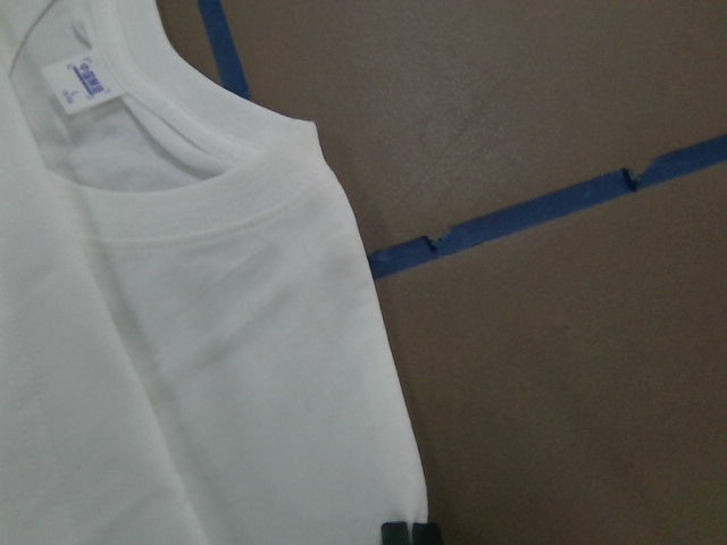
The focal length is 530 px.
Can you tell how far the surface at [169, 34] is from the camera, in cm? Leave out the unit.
23.3
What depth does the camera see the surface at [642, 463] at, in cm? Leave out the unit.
15.8
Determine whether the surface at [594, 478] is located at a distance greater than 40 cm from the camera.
No.
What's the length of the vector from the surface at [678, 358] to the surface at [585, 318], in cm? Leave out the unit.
3.1
